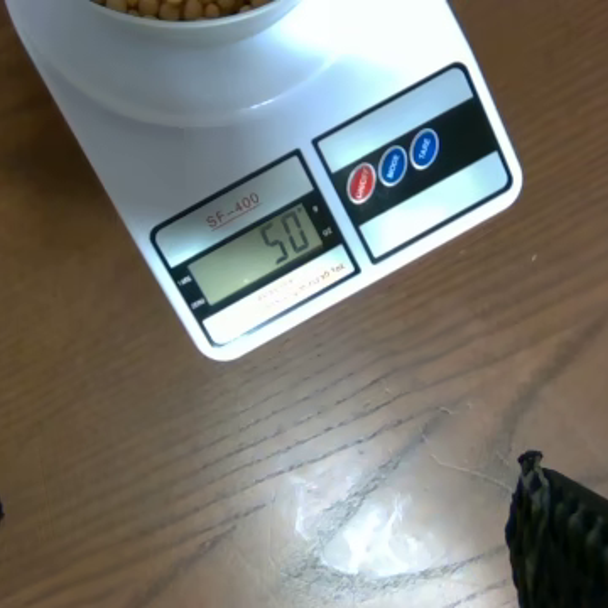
Give the end-effector-frame move to the bowl located at (210, 32), all three parts. In millimeters, please. No need to be exact. left: 14; up: 74; forward: 118
For this frame, decide whether the end effector is aligned with the scale located at (299, 152) to within 50 millimeters. Yes.
How much farther forward along the approach axis is the scale located at (299, 152) than the fingertips (millimeters)? No need to be exact. Leave out the unit. 147
